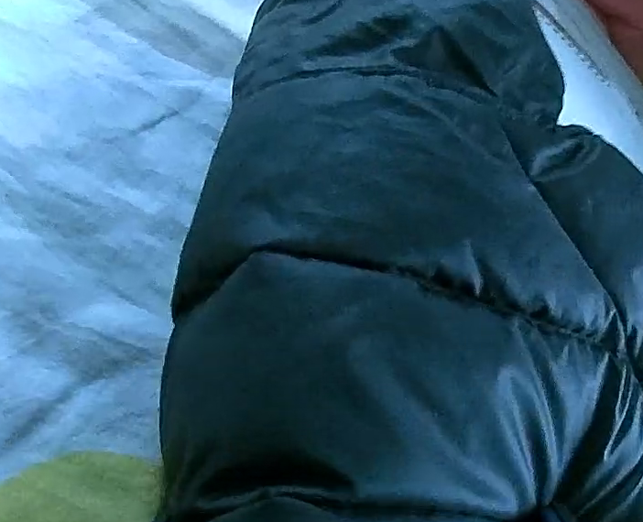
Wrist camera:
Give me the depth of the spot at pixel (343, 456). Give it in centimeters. 8 cm
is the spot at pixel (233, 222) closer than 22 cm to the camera yes
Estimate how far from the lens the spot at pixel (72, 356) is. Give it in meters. 0.10 m
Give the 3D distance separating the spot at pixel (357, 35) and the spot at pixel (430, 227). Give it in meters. 0.06 m
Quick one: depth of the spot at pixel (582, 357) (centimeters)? 11 cm
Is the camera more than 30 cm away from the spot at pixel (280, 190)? no
